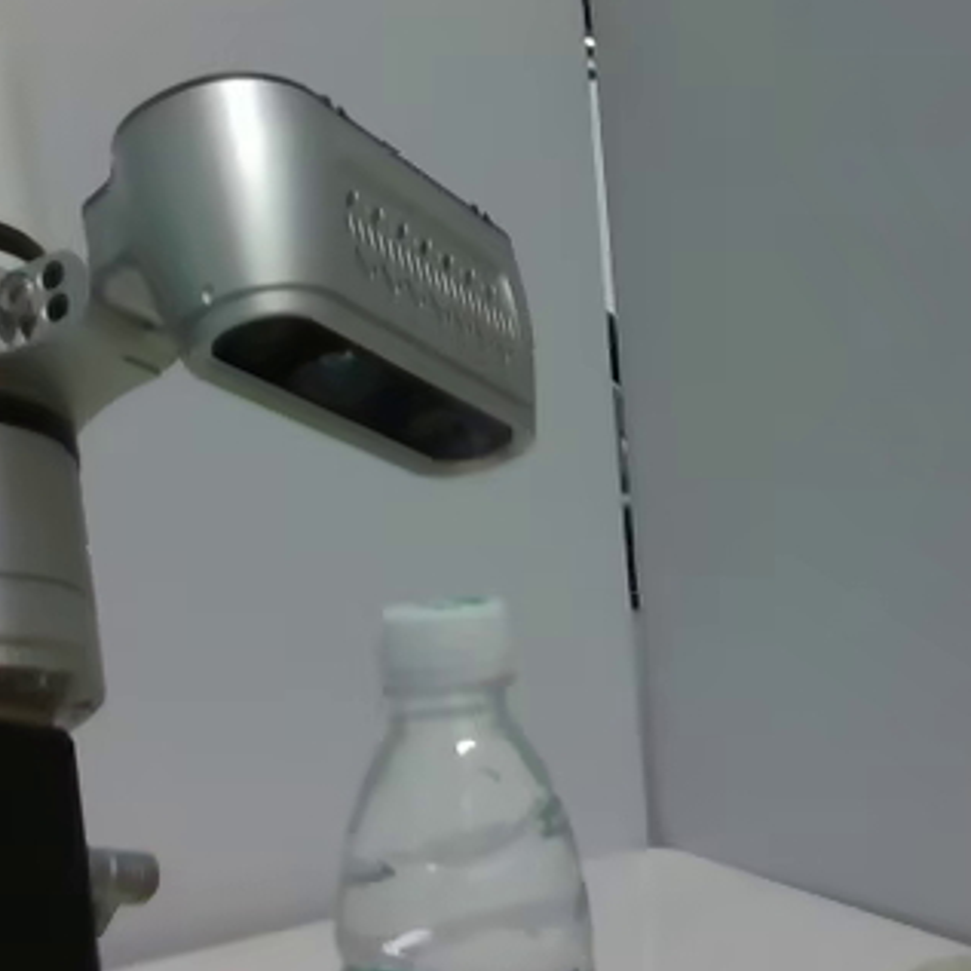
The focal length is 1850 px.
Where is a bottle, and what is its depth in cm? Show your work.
Pixel: (467, 856)
Edge pixels: (349, 825), (563, 816)
Size in the image = √((563 - 349)² + (825 - 816)²) = 214 px
Physical size ≈ 5.1 cm
Depth = focal length · physical size / size in the image = 1850 · 5.1 / 214 = 44.1 cm
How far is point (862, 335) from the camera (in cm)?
76.4
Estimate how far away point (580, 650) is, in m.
0.904
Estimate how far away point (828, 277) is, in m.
0.779
